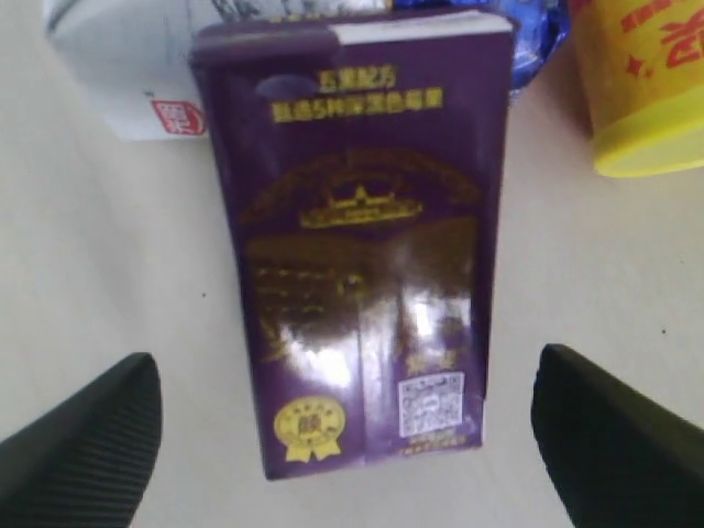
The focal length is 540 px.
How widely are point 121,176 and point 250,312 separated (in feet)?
0.249

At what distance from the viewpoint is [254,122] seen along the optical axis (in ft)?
0.283

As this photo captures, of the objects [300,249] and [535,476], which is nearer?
[300,249]

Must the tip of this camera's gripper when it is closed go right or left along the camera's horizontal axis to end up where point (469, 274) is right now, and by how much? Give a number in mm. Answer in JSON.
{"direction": "right", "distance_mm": 22}

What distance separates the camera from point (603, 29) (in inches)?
5.17

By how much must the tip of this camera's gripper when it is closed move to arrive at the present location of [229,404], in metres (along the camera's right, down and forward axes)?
(-0.032, 0.011, 0.024)

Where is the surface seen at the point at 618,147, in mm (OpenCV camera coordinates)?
(63, -22, 128)

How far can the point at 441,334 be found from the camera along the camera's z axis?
102 millimetres

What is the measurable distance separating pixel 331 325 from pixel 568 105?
0.115m

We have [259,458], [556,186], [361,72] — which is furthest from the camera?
[556,186]

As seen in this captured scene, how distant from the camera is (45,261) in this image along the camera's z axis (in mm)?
144

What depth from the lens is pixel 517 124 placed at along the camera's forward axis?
0.544 ft

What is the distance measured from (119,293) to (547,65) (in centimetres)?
14.3

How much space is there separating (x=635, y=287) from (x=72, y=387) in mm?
159

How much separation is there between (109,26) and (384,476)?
4.85 inches

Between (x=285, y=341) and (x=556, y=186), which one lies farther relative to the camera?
(x=556, y=186)

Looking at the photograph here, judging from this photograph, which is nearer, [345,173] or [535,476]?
[345,173]

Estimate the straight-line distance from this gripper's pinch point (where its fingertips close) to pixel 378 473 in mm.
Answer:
39

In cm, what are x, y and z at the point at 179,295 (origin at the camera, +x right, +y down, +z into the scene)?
(-4.6, 1.5, 14.7)

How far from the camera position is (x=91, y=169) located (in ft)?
0.489

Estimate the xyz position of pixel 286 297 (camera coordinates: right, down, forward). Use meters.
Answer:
(-0.011, 0.010, 0.096)

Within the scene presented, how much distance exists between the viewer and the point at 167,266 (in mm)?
147

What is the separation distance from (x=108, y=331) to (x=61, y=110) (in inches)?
2.46

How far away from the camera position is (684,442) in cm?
7.9

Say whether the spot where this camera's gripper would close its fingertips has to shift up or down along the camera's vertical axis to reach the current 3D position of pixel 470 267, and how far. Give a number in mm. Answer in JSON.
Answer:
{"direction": "up", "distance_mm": 27}

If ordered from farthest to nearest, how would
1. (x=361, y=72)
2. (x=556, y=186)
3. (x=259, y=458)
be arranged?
1. (x=556, y=186)
2. (x=259, y=458)
3. (x=361, y=72)

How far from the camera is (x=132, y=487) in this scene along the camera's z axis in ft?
0.333
